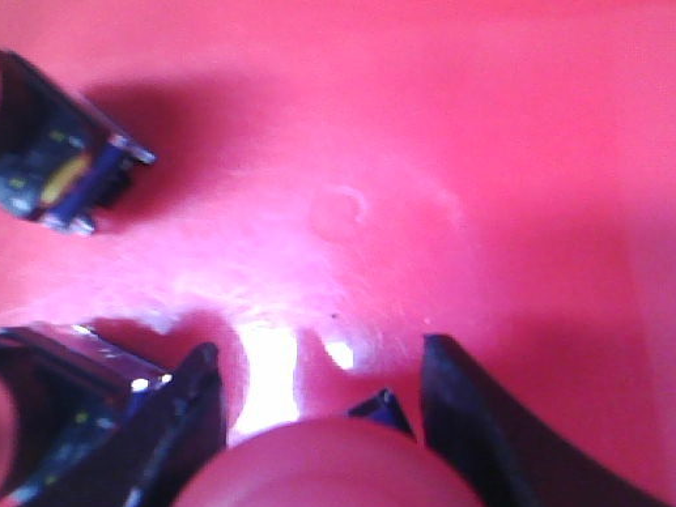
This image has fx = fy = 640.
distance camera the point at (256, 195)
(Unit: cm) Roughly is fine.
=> 18 cm
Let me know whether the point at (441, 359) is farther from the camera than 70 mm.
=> yes
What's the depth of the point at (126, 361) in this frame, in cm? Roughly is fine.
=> 16 cm
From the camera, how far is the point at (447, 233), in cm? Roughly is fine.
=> 17 cm
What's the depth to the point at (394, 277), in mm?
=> 169 mm
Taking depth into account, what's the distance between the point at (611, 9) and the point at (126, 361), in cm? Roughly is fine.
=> 15 cm
